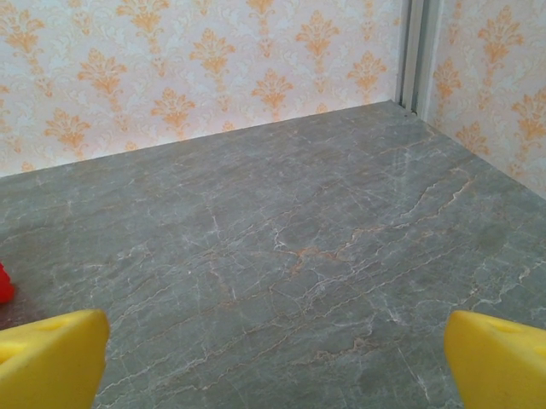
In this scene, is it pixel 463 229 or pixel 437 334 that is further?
pixel 463 229

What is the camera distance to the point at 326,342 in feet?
0.64

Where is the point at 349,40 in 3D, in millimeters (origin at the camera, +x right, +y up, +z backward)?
(101, 224, -460)

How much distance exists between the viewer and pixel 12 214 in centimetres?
35.5

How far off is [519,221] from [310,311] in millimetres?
181

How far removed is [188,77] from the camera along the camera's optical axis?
444 mm

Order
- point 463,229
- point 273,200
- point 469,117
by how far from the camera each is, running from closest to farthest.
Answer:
point 463,229
point 273,200
point 469,117

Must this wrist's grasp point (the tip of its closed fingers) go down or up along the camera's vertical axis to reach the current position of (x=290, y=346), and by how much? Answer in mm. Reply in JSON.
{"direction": "down", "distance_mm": 50}

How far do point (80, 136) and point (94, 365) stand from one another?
45.0 cm

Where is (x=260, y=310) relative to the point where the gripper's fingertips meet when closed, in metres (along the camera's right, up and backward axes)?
(-0.011, -0.037, -0.126)

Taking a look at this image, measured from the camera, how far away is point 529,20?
313 mm

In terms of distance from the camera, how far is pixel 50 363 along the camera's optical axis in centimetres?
7.1

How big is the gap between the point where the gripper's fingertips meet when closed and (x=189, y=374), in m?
0.13

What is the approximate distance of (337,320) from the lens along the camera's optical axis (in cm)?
20.6

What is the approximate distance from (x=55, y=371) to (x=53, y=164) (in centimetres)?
48.2

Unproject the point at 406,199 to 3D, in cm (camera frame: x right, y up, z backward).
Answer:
(11.5, 0.2, -29.5)

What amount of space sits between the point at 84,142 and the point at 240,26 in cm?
26.5

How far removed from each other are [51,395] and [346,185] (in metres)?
0.28

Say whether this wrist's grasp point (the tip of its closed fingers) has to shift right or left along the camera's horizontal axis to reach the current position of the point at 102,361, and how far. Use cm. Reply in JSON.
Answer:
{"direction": "left", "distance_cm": 4.8}

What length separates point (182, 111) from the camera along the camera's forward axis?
0.47 metres

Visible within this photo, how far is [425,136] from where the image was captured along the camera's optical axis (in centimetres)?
38.6

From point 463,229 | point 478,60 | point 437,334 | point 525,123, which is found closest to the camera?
point 437,334

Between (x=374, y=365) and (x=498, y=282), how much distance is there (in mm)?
104

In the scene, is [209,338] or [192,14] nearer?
[209,338]

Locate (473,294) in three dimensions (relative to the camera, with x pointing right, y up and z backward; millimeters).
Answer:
(125, -59, -210)

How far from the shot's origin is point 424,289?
0.22 metres
